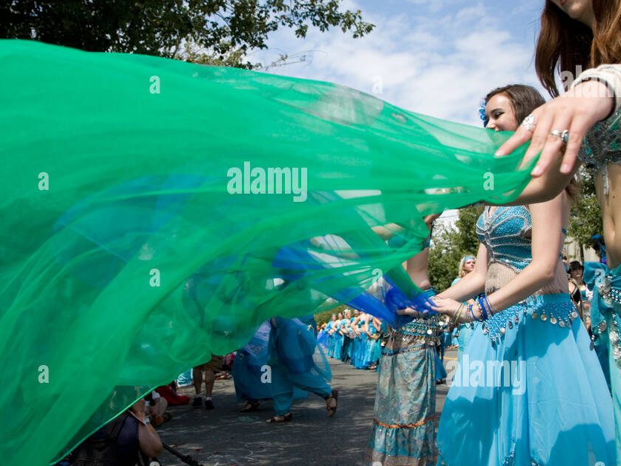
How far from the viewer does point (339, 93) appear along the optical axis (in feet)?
6.39

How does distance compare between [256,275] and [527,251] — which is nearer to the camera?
[256,275]

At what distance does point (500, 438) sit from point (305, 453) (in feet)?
12.9

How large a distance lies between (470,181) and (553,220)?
45.3 inches

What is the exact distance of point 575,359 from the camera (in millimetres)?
2826

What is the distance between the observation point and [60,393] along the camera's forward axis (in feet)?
4.98

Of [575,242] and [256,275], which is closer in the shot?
[256,275]

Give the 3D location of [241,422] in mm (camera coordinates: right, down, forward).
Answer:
(-931, 2537, 8462)

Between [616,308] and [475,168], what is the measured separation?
562 millimetres

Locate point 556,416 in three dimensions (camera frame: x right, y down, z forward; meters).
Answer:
(1.01, 0.76, 2.70)

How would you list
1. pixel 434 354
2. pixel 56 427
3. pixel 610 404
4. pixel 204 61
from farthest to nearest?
pixel 204 61, pixel 434 354, pixel 610 404, pixel 56 427

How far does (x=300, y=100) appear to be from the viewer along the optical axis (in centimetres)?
187

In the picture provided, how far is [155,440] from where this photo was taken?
4101 millimetres

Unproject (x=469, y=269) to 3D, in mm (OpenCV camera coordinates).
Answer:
(1642, 380, 6697)

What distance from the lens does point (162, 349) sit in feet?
6.25

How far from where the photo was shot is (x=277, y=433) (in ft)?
24.7

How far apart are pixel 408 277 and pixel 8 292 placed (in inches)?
65.3

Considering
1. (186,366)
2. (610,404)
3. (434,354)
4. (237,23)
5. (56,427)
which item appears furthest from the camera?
(237,23)

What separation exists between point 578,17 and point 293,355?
23.2 ft

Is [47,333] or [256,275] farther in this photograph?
[256,275]

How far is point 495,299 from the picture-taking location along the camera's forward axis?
2.82 meters

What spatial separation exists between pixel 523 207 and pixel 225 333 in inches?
70.7

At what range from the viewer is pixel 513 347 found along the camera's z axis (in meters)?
2.96
